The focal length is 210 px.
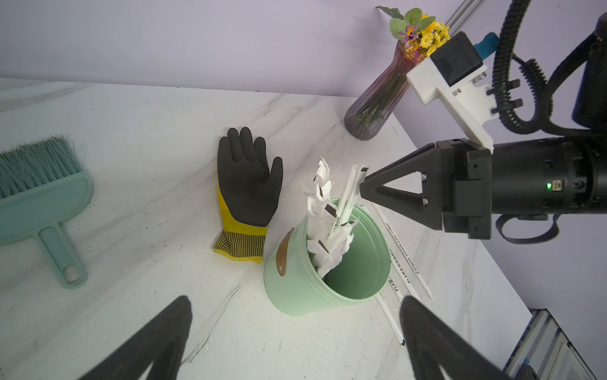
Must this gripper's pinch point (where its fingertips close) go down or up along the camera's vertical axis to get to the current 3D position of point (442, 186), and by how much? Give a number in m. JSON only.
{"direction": "up", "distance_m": 0.051}

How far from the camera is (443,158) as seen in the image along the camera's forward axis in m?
0.176

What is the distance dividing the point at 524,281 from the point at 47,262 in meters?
0.974

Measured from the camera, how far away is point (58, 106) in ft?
1.069

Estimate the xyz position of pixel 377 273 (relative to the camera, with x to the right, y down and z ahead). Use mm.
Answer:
(90, 93, 244)

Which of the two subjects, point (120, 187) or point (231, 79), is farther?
point (231, 79)

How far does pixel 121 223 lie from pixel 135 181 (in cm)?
6.1

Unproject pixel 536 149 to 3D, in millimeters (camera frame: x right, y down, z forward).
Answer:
(182, -27, 162)

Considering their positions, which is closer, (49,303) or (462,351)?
(462,351)

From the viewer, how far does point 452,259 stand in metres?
0.514

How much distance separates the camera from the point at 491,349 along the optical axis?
1.413ft

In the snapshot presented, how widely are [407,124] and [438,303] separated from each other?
1.812 feet

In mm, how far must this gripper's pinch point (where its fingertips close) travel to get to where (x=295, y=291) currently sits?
155

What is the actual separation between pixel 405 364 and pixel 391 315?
6.5cm

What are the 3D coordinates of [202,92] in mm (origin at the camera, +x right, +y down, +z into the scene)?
(-204, -188, 452)

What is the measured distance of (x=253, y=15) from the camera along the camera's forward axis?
40.9 cm

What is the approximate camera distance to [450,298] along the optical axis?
1.483 feet

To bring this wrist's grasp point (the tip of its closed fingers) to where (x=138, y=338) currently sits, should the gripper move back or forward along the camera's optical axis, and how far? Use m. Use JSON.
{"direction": "back", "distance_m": 0.026}

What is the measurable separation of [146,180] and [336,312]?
35.6 cm

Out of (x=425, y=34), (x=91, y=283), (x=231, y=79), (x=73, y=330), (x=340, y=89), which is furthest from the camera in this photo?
(x=340, y=89)

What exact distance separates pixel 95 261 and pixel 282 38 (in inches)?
19.29

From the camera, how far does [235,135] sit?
0.406 m

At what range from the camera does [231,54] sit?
1.481 ft

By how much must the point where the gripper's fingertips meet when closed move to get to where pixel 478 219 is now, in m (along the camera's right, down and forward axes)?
(0.137, -0.028, 0.066)

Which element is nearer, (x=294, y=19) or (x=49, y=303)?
(x=49, y=303)

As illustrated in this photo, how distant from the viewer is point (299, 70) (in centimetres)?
55.1

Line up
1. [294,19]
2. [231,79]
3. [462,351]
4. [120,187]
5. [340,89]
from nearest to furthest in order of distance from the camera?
[462,351] < [120,187] < [294,19] < [231,79] < [340,89]
